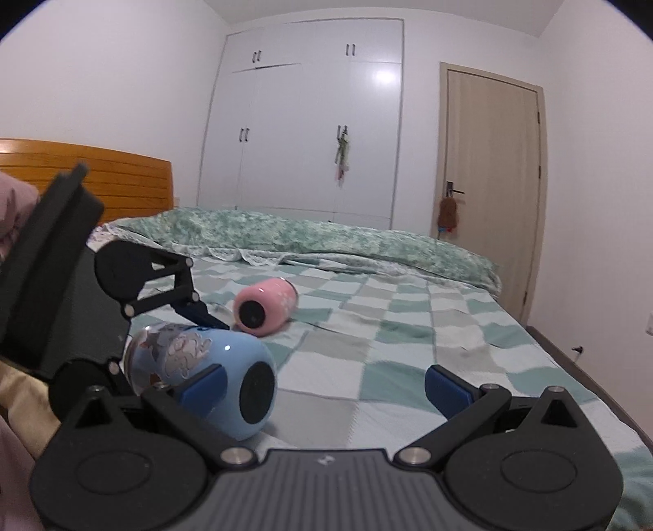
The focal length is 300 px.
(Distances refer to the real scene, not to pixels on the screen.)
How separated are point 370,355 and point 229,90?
2.788 m

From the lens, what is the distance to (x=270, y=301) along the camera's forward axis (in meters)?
0.444

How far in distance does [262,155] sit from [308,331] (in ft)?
7.224

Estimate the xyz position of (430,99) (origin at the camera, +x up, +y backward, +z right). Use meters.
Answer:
(1.496, -1.864, 0.805)

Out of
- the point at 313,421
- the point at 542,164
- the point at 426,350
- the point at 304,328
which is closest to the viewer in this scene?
the point at 313,421

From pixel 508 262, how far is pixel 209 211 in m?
2.053

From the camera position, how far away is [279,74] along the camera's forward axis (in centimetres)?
207.0

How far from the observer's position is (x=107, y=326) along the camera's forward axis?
14.4 centimetres

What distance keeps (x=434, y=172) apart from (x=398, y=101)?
2.076 ft

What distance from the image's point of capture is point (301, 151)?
2.182 meters

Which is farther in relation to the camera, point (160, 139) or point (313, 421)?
point (160, 139)

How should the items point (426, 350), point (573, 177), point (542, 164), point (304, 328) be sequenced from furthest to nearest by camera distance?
1. point (542, 164)
2. point (573, 177)
3. point (304, 328)
4. point (426, 350)

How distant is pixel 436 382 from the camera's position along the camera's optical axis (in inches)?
4.72

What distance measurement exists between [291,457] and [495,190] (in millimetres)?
2384

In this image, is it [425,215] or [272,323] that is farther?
[425,215]

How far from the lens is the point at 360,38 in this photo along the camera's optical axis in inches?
72.80

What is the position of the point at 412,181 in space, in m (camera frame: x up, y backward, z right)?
(0.831, -2.041, 0.638)

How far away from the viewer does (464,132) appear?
73.40 inches

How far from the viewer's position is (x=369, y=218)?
2.173m

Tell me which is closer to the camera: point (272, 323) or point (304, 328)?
point (272, 323)

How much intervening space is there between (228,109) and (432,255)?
2289 millimetres

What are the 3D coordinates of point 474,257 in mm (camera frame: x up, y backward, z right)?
(151, -1088, 584)

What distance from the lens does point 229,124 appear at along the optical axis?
226.8cm
